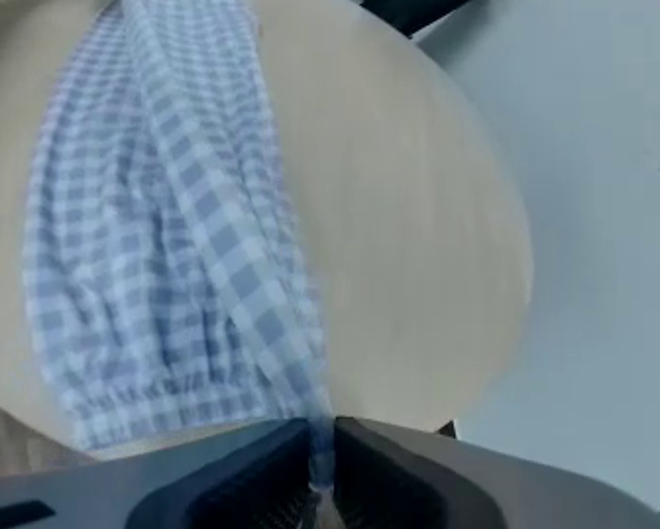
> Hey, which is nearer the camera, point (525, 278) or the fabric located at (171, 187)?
The fabric located at (171, 187)
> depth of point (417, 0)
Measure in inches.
30.5 in
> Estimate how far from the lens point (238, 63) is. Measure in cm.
29.7 cm
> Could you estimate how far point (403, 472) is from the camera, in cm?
6.9 cm
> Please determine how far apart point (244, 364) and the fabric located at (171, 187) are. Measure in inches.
5.3 in
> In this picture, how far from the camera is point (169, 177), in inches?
7.9 in
